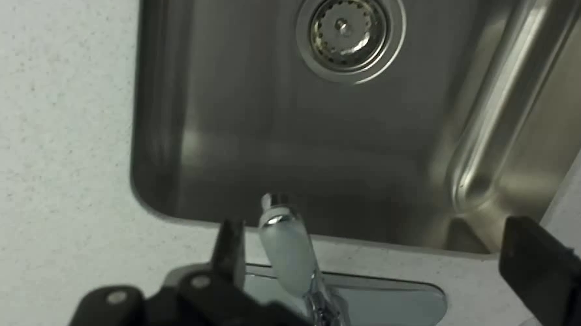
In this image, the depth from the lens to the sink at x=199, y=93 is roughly 52.0 centimetres.
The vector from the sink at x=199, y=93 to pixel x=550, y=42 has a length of 36.3 centimetres.
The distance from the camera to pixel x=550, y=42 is 48.9 centimetres.
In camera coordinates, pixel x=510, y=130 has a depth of 53.2 centimetres.
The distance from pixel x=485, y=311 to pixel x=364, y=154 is 21.3 centimetres.
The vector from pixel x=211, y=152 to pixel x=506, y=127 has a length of 32.9 centimetres.
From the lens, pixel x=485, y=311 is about 49.9 centimetres away.
